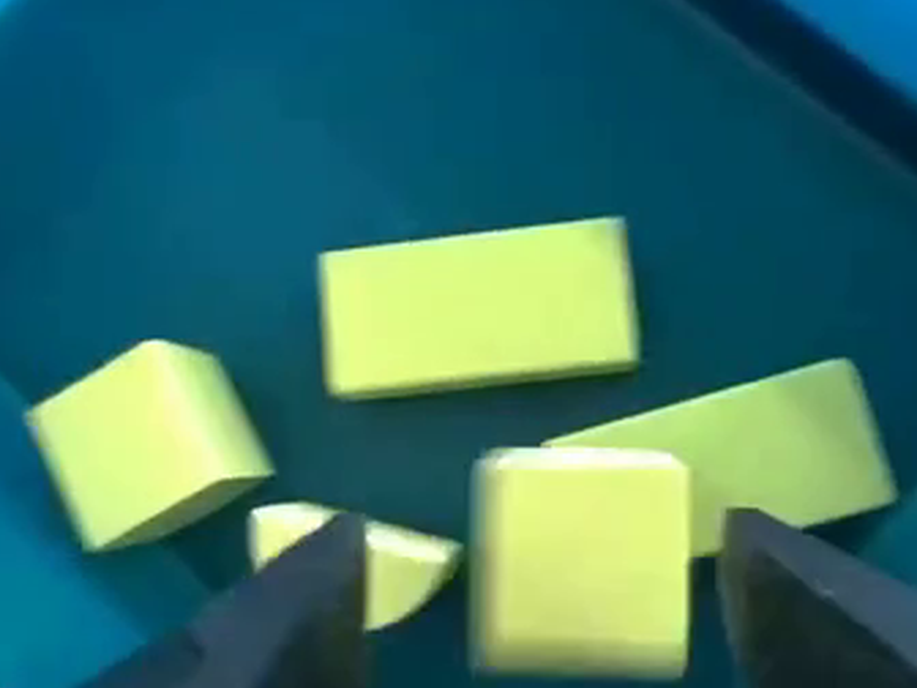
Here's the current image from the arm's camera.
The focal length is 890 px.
how much further forward from the jaw tips to the yellow-green block @ (579, 561) 2.3 centimetres
Need the vertical delta between the gripper's pointing axis and the yellow-green block @ (579, 561) in tool coordinates. 1.6 centimetres down
Find the left/right offset of the yellow-green block @ (579, 561) relative to the tips of the gripper. 0.6 centimetres to the right
